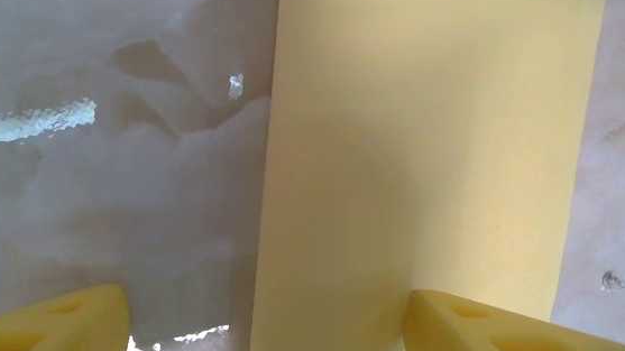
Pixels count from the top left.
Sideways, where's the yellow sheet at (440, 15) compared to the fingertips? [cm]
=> right: 3.7
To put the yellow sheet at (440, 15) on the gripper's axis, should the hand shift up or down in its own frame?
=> up
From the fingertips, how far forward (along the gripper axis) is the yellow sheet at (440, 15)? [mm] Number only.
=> 29
